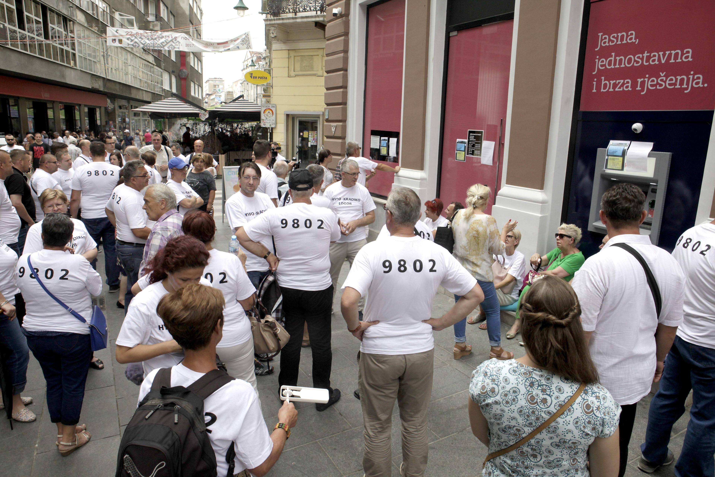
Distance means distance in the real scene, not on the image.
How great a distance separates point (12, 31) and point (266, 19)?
1063 cm

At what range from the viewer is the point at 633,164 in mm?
4496

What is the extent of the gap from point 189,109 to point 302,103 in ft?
15.9

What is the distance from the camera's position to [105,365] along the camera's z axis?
4.55 meters

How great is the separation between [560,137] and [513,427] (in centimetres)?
430

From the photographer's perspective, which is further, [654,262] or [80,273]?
[80,273]

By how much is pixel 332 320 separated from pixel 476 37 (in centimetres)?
444

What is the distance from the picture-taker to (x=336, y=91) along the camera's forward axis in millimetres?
10086

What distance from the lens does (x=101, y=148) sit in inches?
257

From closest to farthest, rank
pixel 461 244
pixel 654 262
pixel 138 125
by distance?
pixel 654 262
pixel 461 244
pixel 138 125

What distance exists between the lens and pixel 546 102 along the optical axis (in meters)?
5.27

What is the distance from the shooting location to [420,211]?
2750 millimetres

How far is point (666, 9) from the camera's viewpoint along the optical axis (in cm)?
435

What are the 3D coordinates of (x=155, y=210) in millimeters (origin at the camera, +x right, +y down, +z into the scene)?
(-1709, -239, 4012)

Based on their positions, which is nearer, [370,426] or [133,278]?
[370,426]

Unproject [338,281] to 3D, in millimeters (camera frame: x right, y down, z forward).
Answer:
(-298, 672, 7484)

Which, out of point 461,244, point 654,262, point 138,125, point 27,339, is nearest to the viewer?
point 654,262

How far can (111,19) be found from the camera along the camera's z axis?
33.8 meters

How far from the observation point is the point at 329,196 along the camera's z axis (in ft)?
18.0

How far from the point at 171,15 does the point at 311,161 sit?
45245mm

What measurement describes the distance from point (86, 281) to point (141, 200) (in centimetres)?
186

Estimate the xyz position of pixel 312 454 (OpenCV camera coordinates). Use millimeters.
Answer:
(-312, 1484, 3266)

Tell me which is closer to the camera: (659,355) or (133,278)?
(659,355)
